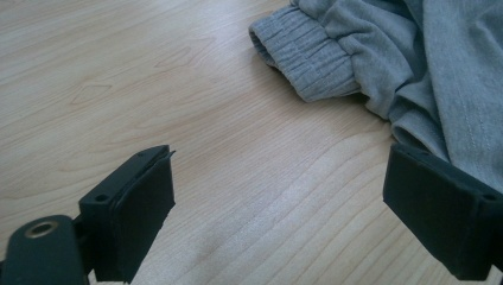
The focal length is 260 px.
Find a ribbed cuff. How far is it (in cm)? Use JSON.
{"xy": [295, 48], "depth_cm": 18.9}
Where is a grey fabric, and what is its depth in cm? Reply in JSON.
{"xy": [409, 51], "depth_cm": 17.6}
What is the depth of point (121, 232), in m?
0.06
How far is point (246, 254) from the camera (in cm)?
14.1
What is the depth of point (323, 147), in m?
0.18
